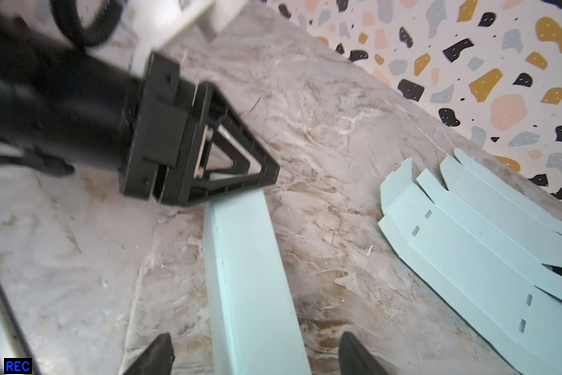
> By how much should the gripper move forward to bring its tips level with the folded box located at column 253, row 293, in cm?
about 3.9 centimeters
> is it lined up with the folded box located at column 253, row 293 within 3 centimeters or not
yep
